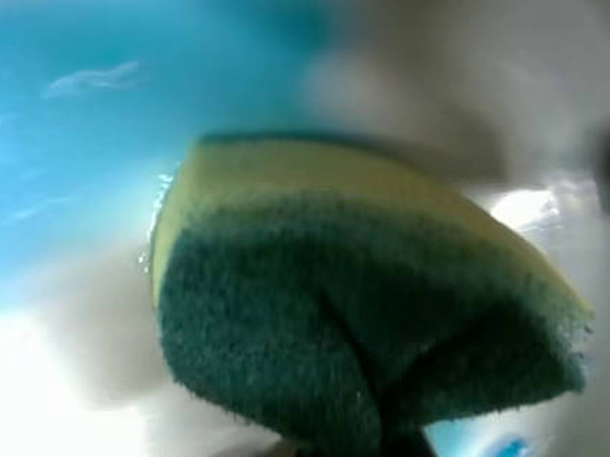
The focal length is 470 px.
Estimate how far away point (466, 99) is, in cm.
8.8
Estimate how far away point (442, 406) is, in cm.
7.4
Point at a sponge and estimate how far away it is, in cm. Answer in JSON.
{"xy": [369, 319], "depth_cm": 7.3}
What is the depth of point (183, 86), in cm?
6.7
